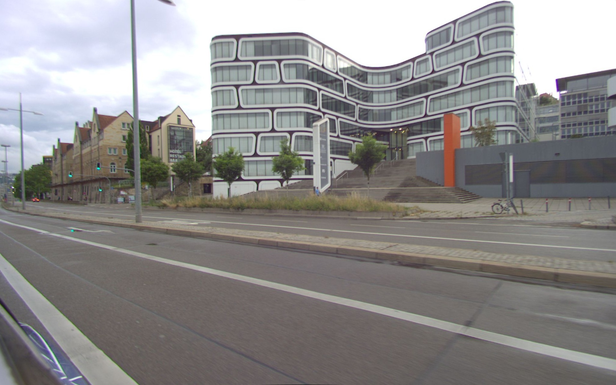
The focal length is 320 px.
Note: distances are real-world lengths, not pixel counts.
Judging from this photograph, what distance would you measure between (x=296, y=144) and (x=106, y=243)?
1527 inches

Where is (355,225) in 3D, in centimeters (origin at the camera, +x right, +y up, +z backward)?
(283, -182, -1743)

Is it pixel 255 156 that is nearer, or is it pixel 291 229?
pixel 291 229

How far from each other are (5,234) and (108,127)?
65766 millimetres

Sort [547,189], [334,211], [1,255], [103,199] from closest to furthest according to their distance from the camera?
[1,255]
[334,211]
[547,189]
[103,199]

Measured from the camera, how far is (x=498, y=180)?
113ft

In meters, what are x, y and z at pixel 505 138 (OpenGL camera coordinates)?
(29.67, 7.60, -47.00)

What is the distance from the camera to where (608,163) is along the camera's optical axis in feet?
94.9

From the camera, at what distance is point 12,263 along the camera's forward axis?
7.62 metres

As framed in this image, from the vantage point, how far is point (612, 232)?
40.3 feet

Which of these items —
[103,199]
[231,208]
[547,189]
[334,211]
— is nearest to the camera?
[334,211]

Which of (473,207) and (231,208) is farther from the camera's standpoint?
(231,208)

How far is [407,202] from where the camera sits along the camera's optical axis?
30.8 metres

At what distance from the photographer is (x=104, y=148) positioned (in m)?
70.4

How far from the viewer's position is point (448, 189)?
33.2 m

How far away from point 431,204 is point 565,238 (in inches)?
732

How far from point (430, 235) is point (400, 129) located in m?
53.0

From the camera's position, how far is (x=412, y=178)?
37244 mm

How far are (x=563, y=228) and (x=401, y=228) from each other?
6668 millimetres

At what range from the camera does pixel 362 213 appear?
2116cm

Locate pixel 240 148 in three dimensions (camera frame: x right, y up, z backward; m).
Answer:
(-9.62, 6.39, -48.73)

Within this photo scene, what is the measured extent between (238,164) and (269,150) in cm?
1620

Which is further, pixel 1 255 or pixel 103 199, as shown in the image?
pixel 103 199
